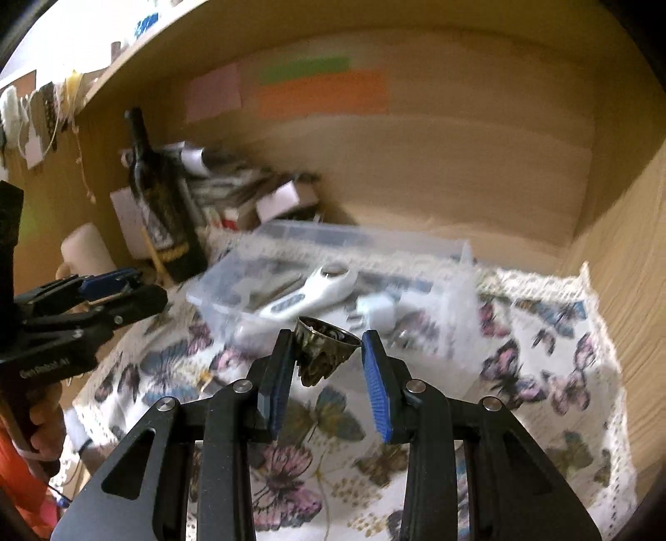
Q1. Where along the depth axis is the spot at pixel (525, 287), counting from the camera in centimetres?
A1. 26.4

Q2. Give me the direct distance from the butterfly-print cloth @ (541, 354) to the spot at pixel (165, 134). Give it in centimetres.
A2. 75.5

Q3. Given the spot at pixel (196, 239) and the butterfly-print cloth @ (541, 354), return the one farther from the camera.
A3. spot at pixel (196, 239)

Q4. Checking: how far is the metal cup @ (325, 341) from my camera right now in centimetres?
A4. 11.1

Q5. Compute the depth of the spot at pixel (380, 120) in camera coordinates. Give it in centimetres.
A5. 30.2

Q6. Report the depth value at the spot at pixel (275, 67). Give it in centimetres.
A6. 29.0

